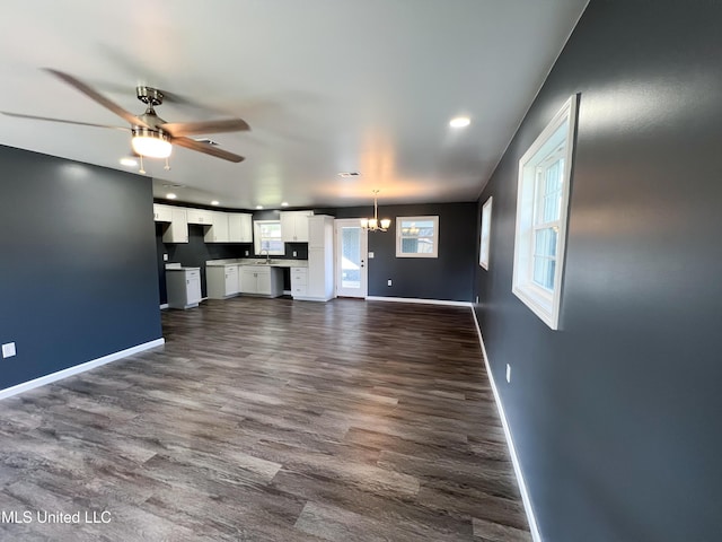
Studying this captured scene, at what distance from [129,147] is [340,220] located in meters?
5.04

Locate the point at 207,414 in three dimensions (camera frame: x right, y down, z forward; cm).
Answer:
(-130, 121, 257)

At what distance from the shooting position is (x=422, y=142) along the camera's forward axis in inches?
106

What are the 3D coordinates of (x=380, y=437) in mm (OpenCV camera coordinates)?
(147, 1239, 2275)

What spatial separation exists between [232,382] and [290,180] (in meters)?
2.70

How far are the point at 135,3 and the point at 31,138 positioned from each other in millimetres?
2505

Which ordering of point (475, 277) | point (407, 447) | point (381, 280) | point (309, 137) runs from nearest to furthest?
point (407, 447), point (309, 137), point (475, 277), point (381, 280)

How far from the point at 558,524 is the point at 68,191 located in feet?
16.0

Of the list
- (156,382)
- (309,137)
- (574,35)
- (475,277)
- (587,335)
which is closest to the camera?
(587,335)

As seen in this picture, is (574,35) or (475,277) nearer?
(574,35)

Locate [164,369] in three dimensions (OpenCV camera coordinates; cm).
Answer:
(-226, 113, 350)

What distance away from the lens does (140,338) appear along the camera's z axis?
414 centimetres

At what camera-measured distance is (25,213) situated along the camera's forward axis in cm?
301

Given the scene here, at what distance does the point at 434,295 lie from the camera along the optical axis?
712 cm

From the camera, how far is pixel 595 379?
0.99 m

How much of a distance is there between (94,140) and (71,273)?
5.29ft

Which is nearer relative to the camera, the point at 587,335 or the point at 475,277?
the point at 587,335

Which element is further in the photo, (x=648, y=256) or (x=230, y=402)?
(x=230, y=402)

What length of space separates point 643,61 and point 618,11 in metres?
0.28

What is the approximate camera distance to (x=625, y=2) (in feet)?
2.92

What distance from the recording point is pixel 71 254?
338 cm

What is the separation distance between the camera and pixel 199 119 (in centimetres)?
221

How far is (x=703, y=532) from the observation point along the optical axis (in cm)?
56
